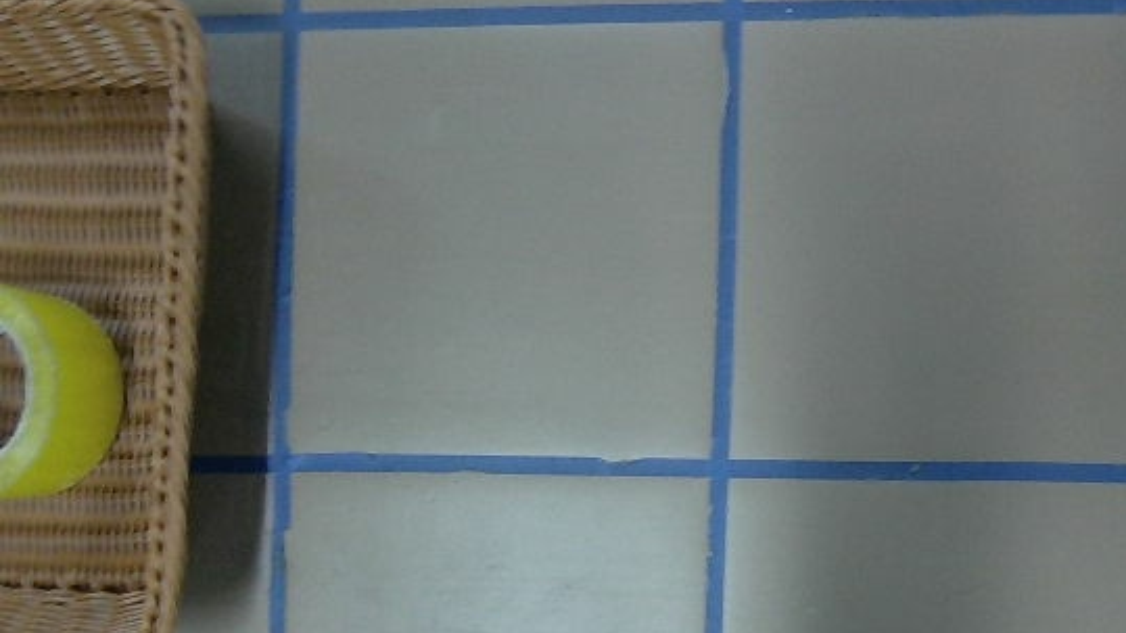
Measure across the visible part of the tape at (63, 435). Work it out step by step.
Physical size ≈ 9.9 cm
Opposite edges: (61, 299), (61, 489)
Size in the image = 489 - 299 = 190 px
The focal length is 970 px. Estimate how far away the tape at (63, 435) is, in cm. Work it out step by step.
Distance from the camera = focal length · physical size / size in the image = 970 · 9.9 / 190 = 50.5 cm
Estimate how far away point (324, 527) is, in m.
0.53
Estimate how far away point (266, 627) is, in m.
0.53
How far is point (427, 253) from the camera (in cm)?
52.0
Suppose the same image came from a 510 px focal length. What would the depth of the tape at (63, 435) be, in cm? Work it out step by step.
Distance from the camera = focal length · physical size / size in the image = 510 · 9.9 / 190 = 26.6 cm
